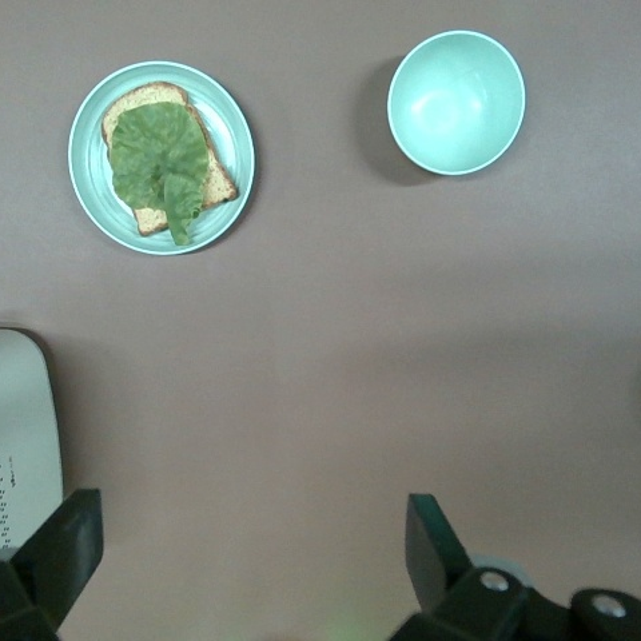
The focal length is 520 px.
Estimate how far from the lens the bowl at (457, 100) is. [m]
0.546

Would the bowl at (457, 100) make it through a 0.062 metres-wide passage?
no

